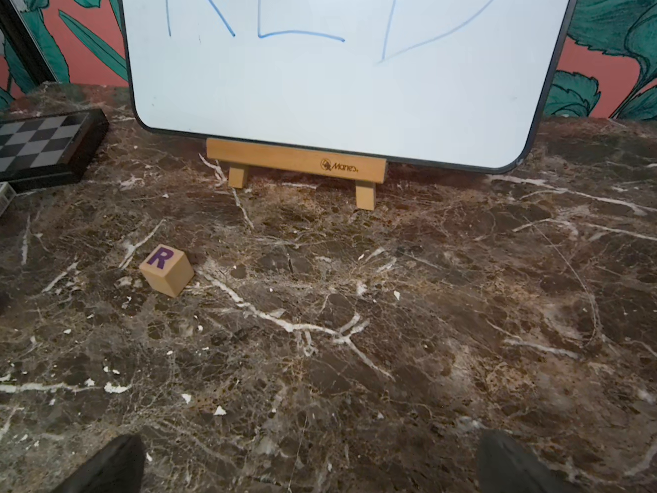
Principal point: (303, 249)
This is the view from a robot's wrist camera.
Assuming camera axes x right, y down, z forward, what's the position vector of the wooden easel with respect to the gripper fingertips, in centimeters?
[5.1, -13.3, 23.1]
